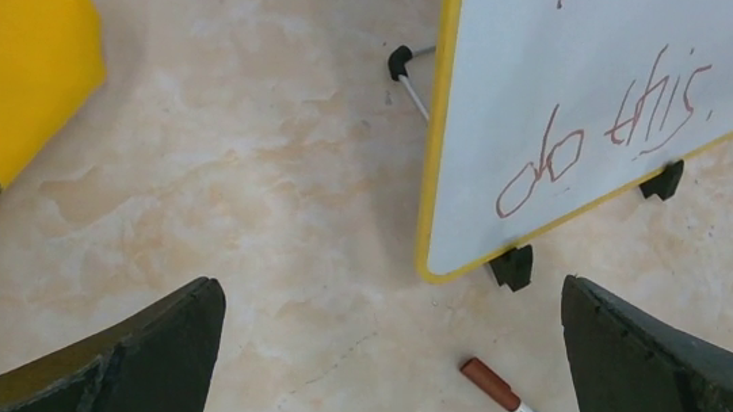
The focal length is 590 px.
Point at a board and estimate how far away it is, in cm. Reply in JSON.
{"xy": [633, 6], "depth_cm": 27.7}
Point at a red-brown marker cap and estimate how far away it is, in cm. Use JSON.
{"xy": [474, 370], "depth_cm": 34.5}
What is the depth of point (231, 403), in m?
0.302
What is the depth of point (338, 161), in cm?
35.7
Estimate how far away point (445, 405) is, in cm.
34.3
